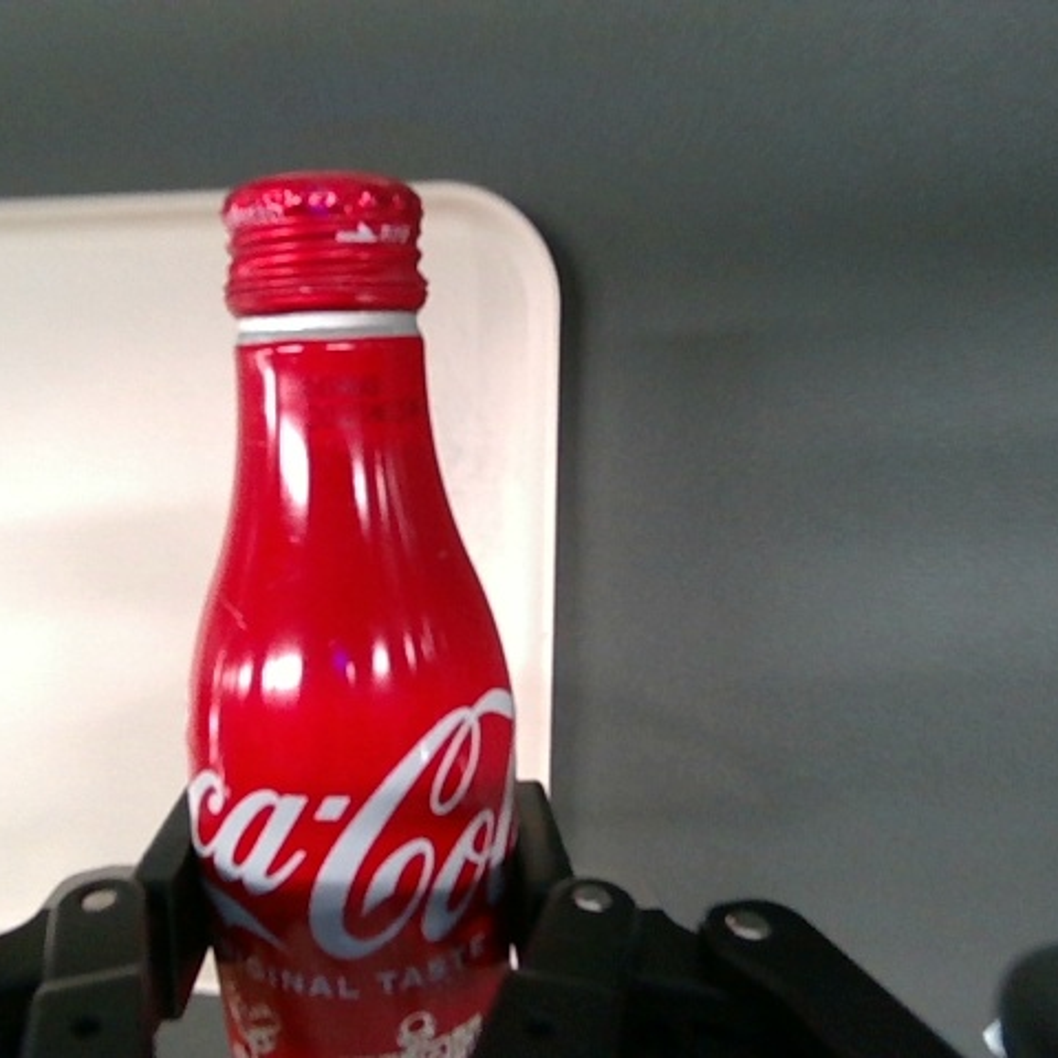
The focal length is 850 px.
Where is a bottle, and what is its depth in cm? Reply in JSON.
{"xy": [351, 717], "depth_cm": 10.5}
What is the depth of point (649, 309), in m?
0.254
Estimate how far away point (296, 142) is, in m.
0.261
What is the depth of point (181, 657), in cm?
28.9
